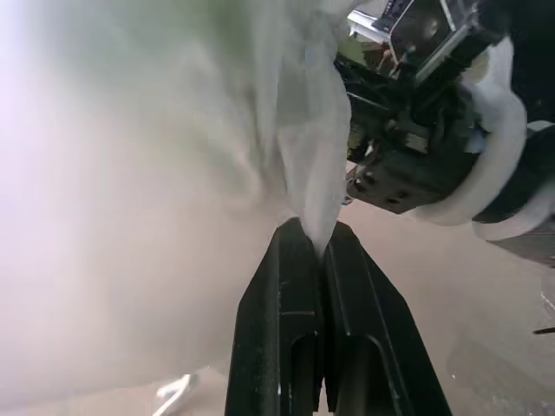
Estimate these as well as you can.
Input: I want to know how far the spot at pixel (321,263) is from the camera. (in m)
Output: About 0.071 meters
Input: Need to know the nearer one: the spot at pixel (302,301) or the spot at pixel (329,76).
Output: The spot at pixel (302,301)
Input: If you stretched a string from the spot at pixel (306,255) straight to the spot at pixel (329,76), how long would it be? (in m)
Output: About 0.044 meters
Input: What depth would a depth sensor at the camera report for the spot at pixel (323,126)? (in m)
Output: About 0.078 meters
Input: Can you see whether the spot at pixel (452,55) or the spot at pixel (266,257) is farther from the camera?
Output: The spot at pixel (452,55)
Input: distance the spot at pixel (266,257) and the spot at pixel (452,55)
(in m)
Output: About 0.083 meters
Input: How far away does the spot at pixel (306,255) sit from the point where this was shot? (in m)
Output: About 0.071 meters
